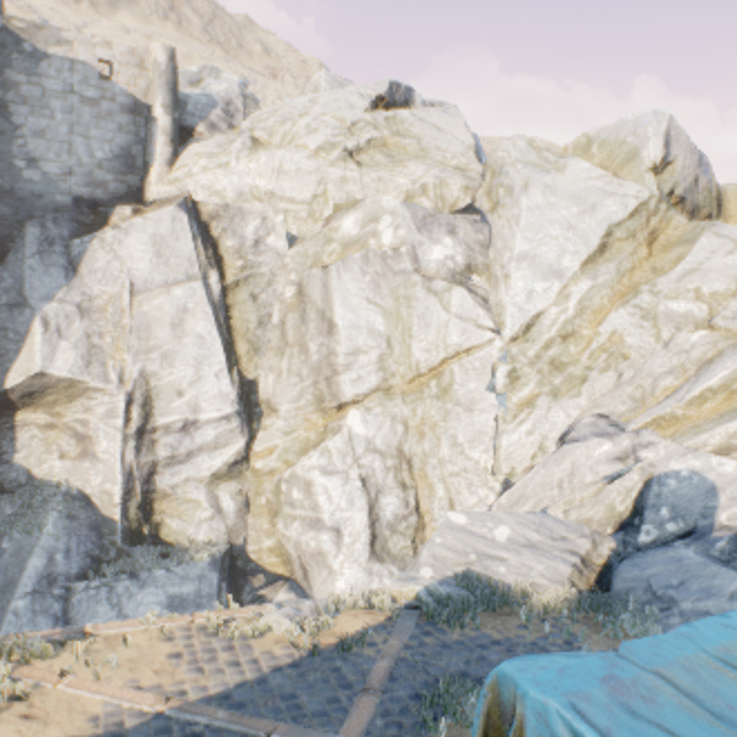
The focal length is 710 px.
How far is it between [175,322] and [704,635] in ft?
80.9

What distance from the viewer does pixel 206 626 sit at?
35.6 feet

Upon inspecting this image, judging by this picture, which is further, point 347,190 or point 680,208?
point 347,190

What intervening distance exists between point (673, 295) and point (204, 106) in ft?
69.3

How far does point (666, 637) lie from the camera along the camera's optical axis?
3832 mm

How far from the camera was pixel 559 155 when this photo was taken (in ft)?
87.6

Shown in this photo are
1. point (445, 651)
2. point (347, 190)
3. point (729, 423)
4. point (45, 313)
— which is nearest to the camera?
point (445, 651)

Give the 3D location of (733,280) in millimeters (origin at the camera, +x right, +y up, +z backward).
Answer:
(11298, 2723, -21267)

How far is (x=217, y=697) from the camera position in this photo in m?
8.89

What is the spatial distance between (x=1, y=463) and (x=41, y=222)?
29.6ft

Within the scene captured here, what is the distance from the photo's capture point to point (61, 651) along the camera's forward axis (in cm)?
999

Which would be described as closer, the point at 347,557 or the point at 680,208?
the point at 347,557

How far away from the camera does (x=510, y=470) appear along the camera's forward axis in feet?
66.5

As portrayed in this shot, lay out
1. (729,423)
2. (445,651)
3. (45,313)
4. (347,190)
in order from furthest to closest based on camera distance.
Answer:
(347,190) > (45,313) > (729,423) > (445,651)

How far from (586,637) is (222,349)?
18.4m

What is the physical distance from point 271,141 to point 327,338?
10014mm

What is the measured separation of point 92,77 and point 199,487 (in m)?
16.2

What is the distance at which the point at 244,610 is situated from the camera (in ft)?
37.1

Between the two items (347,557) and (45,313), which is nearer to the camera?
(347,557)

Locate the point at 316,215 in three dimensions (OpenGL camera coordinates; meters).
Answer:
(-1.98, 5.99, -28.54)

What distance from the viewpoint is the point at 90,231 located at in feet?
92.8

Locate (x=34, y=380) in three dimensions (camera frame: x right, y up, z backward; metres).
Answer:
(-11.31, -0.45, -25.49)

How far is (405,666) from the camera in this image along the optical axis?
978cm
